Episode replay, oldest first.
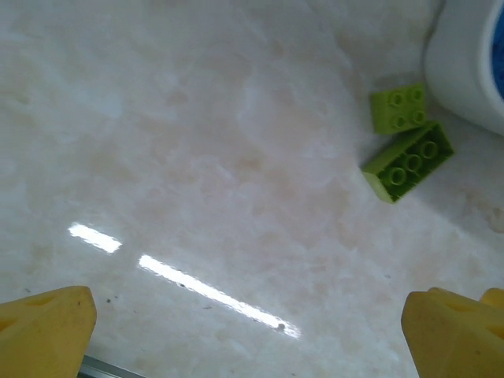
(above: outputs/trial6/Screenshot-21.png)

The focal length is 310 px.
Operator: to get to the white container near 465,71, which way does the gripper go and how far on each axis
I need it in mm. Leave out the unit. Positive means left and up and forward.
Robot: [-138, 55, 142]
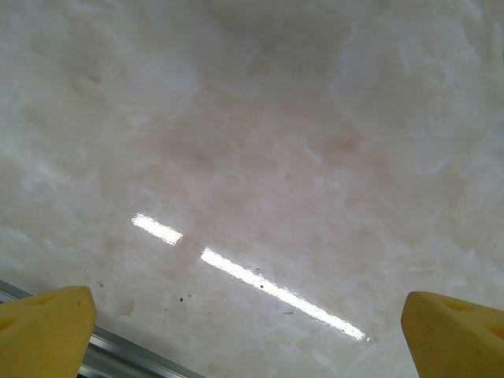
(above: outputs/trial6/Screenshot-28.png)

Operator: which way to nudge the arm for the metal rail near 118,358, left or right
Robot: left
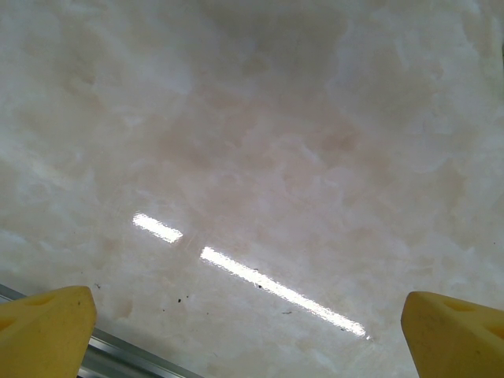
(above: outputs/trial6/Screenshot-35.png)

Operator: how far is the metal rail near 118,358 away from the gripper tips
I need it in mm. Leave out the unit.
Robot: 182
